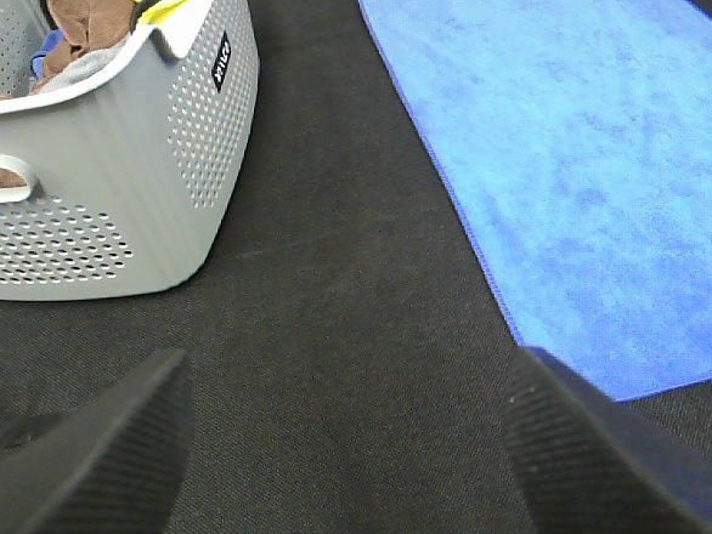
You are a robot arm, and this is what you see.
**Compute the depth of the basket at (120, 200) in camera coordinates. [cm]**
37.1

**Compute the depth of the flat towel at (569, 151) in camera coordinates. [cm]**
50.9

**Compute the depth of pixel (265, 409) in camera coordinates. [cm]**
39.2

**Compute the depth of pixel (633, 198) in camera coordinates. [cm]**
47.2

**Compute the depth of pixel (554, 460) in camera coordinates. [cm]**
10.0

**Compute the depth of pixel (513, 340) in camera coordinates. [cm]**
40.7

